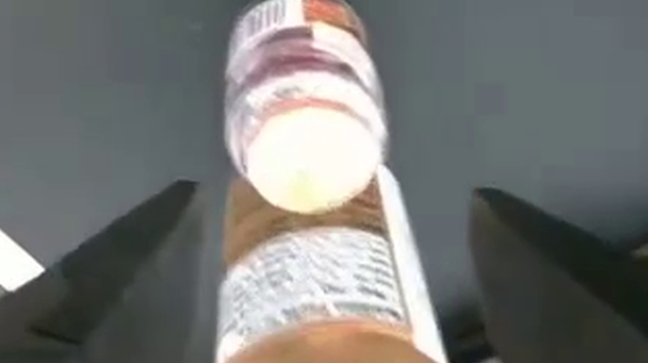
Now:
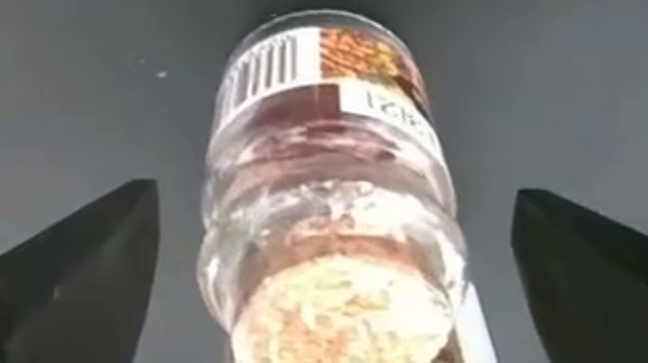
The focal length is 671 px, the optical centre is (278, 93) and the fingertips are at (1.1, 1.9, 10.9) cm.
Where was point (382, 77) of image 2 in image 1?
[340, 26]
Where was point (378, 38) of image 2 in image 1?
[337, 4]
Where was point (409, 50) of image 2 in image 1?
[356, 15]
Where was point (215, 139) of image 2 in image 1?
[231, 62]
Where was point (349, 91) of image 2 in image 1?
[319, 30]
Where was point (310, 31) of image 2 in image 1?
out of view
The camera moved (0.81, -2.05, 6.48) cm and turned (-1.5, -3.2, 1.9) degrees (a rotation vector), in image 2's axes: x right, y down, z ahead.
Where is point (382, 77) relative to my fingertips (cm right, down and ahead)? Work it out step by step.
Match in image 1: (340, 26)
Lens distortion: small
Corrected for the turn = (340, 26) rotated by (1.5, 3.2, -1.9) degrees = (376, 5)
Shift in y = 5 − 77 = -72 px
Pixels from centre = 5 − 93 = -88 px
Depth = (focal length × move down − pixels from centre × move ahead) ÷ shift = (671 × (-2.05) − (-88) × 6.48) ÷ (-72) = (-1375.55 − (-570.24)) ÷ (-72) = -805.31 ÷ (-72) = 11.2 cm
Right of the camera = (x − centre x) × depth ÷ focal length = (382 − 278) × 11.2 ÷ 671 = 1.7 cm
Down from the camera = (y − centre y) × depth ÷ focal length = (77 − 93) × 11.2 ÷ 671 = -0.3 cm
Offset = (right, down, depth) − fingertips = (1.7, -0.3, 11.2) − (1.1, 1.9, 10.9) = (0.6, -2.2, 0.3) cm
Would closing now pinch that exact spot? no
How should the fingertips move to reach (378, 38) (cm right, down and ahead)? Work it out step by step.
Match in image 1: (337, 4)
Lens distortion: small
Corrected for the turn = (337, 4) rotated by (1.5, 3.2, -1.9) degrees = (372, -17)
Shift in y = -17 − 38 = -55 px
Pixels from centre = -17 − 93 = -110 px
Depth = (focal length × move down − pixels from centre × move ahead) ÷ shift = (671 × (-2.05) − (-110) × 6.48) ÷ (-55) = (-1375.55 − (-712.8)) ÷ (-55) = -662.75 ÷ (-55) = 12.1 cm
Right of the camera = (x − centre x) × depth ÷ focal length = (378 − 278) × 12.1 ÷ 671 = 1.8 cm
Down from the camera = (y − centre y) × depth ÷ focal length = (38 − 93) × 12.1 ÷ 671 = -1.0 cm
Offset = (right, down, depth) − fingertips = (1.8, -1.0, 12.1) − (1.1, 1.9, 10.9) = (0.7, -2.9, 1.2) cm
Would closing now pinch that exact spot? no
